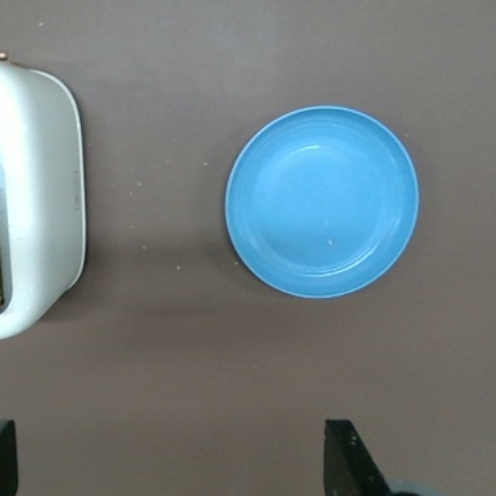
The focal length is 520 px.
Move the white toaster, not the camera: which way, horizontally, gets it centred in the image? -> right
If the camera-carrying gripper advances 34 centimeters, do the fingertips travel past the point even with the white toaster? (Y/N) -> Y
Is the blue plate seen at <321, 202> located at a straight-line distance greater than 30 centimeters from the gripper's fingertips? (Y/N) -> Y
